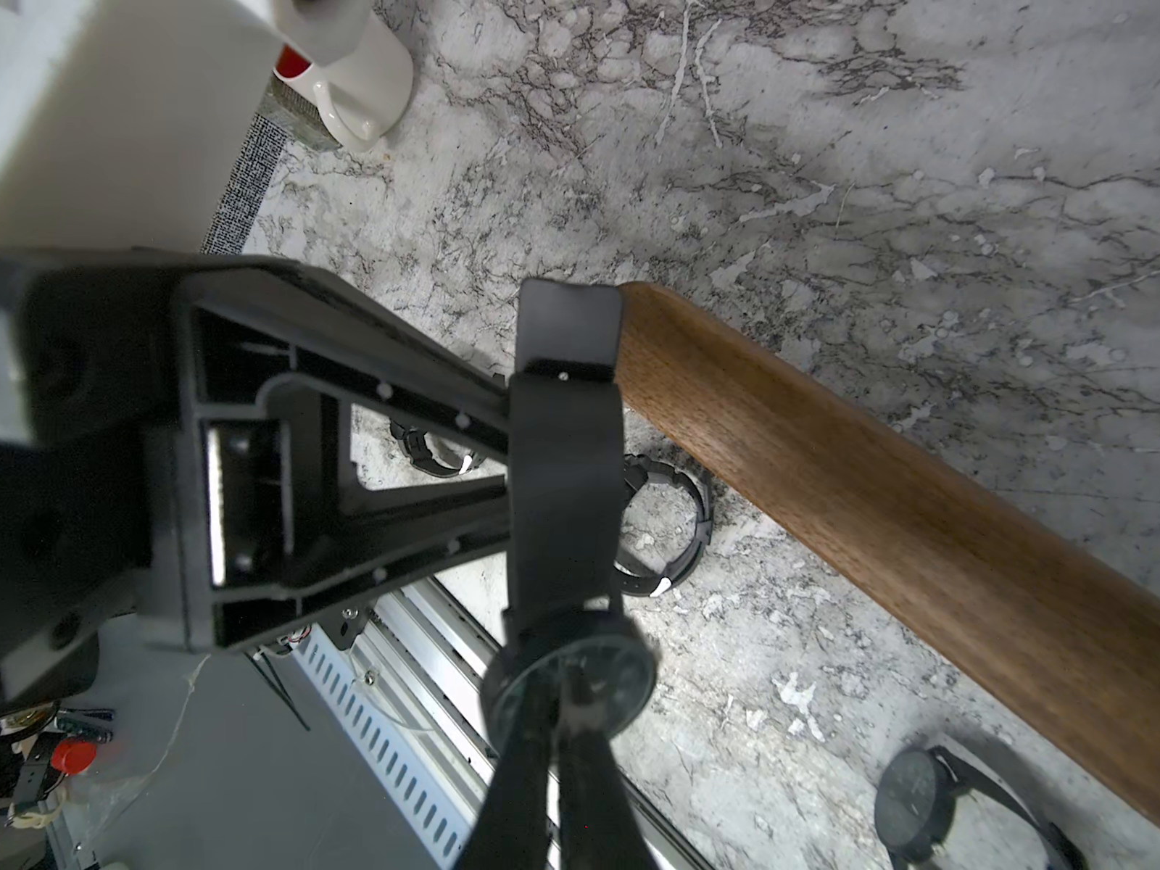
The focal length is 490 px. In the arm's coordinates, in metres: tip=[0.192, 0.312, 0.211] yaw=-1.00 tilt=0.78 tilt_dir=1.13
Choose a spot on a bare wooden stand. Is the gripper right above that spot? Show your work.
Bare wooden stand: at (1125, 647)
Going straight down, the gripper lands at: (725, 581)
Offset right in the picture ≈ 0.123 m
Offset up in the picture ≈ -0.001 m
Picture right, in the arm's axes = (cos(yaw), sin(yaw)) = (cos(-1.00), sin(-1.00)) = (0.540, -0.841)
Picture up, in the arm's axes = (-sin(yaw), cos(yaw)) = (0.841, 0.540)
Move = offset right × picture right + offset up × picture up = 0.123 × (0.540, -0.841) + (-0.001) × (0.841, 0.540) = (0.066, -0.104) m
Target = tip + move = (0.192, 0.312) + (0.066, -0.104) = (0.258, 0.208) m
Length of the move = √(0.066² + (-0.104)²) = 0.123 m
Lined up (within 0.02 m)? 0.123 ≥ 0.02, so no
